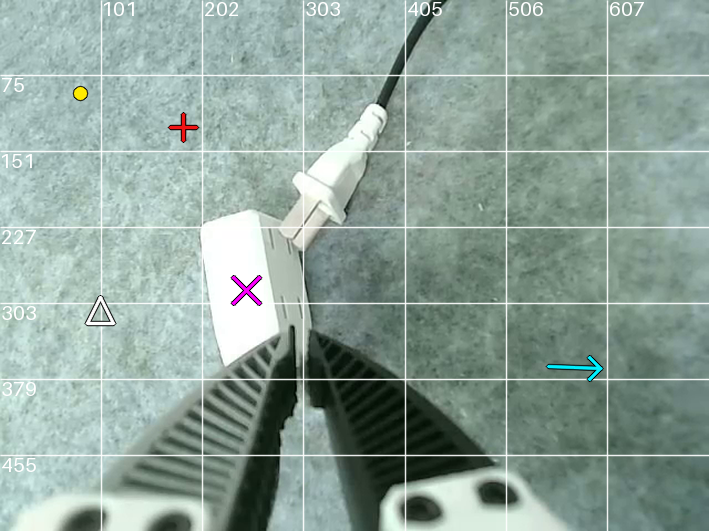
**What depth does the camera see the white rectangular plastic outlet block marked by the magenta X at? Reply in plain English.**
The depth is 14.2 cm.

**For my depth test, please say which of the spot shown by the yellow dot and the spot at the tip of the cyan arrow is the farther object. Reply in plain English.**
the spot shown by the yellow dot

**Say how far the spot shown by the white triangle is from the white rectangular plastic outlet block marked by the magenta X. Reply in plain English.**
About 9.4 cm, straight-line.

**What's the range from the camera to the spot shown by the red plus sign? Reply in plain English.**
It's 20.4 cm away.

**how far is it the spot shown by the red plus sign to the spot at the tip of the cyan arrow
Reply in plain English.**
Best guess: 17.3 cm.

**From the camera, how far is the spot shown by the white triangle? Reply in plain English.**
Somewhere near 20.2 cm.

